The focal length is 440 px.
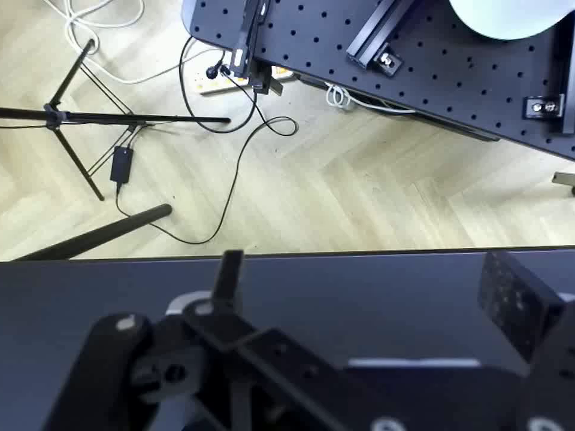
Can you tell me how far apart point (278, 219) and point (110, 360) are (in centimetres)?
130.8

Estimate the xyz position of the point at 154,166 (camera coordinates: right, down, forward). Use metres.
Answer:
(-0.438, -0.161, 1.441)

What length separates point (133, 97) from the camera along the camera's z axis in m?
1.405

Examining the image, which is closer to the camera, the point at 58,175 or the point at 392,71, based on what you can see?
the point at 392,71

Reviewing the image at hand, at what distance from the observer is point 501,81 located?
20.06 inches

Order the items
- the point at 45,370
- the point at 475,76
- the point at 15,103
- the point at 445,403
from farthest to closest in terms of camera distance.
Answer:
1. the point at 15,103
2. the point at 45,370
3. the point at 475,76
4. the point at 445,403

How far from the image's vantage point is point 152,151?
143.3 centimetres

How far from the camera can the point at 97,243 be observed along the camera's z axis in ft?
3.392

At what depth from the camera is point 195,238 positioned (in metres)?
1.462

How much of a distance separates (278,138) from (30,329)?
0.861 meters

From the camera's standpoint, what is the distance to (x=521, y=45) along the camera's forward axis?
498 millimetres

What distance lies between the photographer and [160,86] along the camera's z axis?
1384 millimetres

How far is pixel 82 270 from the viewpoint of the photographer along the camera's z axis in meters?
0.685

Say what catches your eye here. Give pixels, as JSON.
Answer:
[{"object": "pale strip", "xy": [412, 363]}]

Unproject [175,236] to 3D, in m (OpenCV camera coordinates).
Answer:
(-0.377, 0.071, 1.471)

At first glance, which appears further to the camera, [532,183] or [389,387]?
[532,183]

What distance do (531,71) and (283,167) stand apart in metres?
0.916

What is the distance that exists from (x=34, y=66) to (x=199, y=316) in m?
1.644
